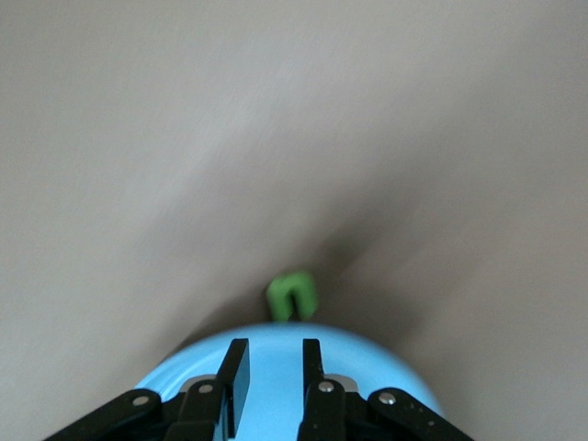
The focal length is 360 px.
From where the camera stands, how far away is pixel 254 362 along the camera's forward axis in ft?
0.656

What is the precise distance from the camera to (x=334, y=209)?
0.648 ft

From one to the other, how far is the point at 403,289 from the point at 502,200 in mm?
76

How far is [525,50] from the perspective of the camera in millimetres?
191

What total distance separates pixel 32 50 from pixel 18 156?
5.4 cm

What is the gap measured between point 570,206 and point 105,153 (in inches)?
10.34

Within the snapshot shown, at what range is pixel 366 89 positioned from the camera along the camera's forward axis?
18.9cm

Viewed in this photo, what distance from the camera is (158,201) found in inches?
7.51

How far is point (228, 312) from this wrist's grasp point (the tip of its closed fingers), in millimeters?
49

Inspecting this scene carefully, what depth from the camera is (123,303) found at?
19.8cm

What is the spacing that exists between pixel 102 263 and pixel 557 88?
269mm

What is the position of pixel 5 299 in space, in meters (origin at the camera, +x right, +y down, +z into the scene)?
(-0.159, 0.041, 0.193)

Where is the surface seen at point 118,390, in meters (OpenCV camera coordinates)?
(-0.104, 0.096, 0.205)

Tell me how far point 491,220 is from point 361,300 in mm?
89

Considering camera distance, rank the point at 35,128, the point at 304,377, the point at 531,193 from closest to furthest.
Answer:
the point at 304,377 → the point at 35,128 → the point at 531,193

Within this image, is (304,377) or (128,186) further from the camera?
(128,186)

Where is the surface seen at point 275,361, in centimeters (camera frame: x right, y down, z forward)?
(-1.2, 7.8, 20.1)

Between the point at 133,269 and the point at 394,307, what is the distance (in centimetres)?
15.0

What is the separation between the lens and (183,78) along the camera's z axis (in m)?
0.182

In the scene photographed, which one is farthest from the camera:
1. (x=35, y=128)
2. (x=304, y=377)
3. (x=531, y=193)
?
(x=531, y=193)

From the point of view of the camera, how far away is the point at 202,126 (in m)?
0.186

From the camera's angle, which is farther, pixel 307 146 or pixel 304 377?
pixel 307 146

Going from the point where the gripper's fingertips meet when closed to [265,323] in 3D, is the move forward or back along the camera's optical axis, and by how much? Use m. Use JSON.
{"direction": "forward", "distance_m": 0.040}

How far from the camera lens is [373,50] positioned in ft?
0.611

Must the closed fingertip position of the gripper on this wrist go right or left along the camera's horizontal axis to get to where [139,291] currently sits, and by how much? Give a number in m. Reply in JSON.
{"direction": "left", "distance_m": 0.077}

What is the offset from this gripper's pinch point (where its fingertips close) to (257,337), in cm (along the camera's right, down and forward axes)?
(-1.1, -0.1, 2.8)
